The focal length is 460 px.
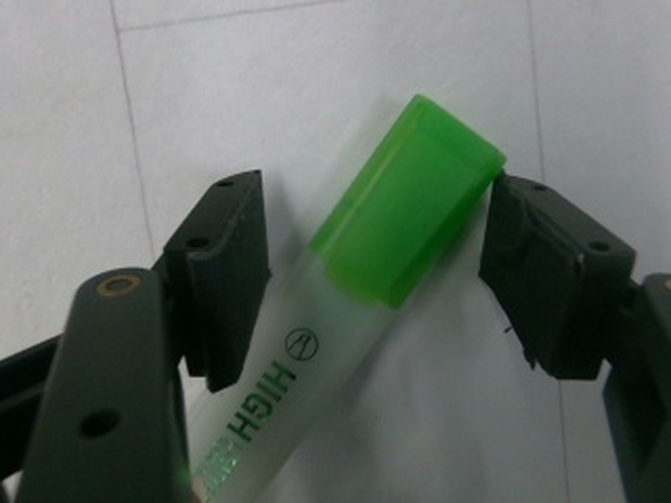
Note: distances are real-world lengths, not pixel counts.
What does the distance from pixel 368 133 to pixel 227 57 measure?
0.04 metres

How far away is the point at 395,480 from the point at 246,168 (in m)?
0.09

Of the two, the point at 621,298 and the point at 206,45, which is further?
the point at 206,45

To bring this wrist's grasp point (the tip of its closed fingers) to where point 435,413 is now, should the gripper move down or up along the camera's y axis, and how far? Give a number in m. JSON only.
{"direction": "down", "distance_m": 0.046}

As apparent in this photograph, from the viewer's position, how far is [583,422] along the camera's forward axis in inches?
4.43

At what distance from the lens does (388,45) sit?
0.357 ft

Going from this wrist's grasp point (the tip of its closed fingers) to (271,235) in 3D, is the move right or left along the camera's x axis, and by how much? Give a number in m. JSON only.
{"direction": "left", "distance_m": 0.022}

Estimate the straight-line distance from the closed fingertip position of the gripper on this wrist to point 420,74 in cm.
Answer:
4.0

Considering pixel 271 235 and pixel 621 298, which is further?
pixel 271 235

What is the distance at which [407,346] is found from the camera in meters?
0.11

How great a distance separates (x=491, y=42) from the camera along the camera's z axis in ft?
0.35

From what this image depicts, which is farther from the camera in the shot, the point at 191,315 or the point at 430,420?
the point at 430,420

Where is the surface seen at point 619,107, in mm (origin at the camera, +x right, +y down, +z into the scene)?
(68, -34, 107)

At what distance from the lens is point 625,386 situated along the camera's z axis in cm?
7.5

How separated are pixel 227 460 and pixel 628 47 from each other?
135 mm

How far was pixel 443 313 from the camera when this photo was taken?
0.11 metres

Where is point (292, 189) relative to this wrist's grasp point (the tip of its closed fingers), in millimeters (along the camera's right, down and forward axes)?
(-18, -11, 6)

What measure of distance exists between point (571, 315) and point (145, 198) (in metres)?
0.10

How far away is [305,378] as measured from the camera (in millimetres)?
104

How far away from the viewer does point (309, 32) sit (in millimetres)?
110

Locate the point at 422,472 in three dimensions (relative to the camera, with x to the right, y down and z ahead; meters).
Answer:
(0.023, 0.057, 0.117)

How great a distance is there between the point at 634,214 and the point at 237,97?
10.1cm

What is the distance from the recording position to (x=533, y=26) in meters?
0.10

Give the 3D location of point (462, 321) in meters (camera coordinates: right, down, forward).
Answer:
(0.032, 0.018, 0.113)

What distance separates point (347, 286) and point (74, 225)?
0.238ft
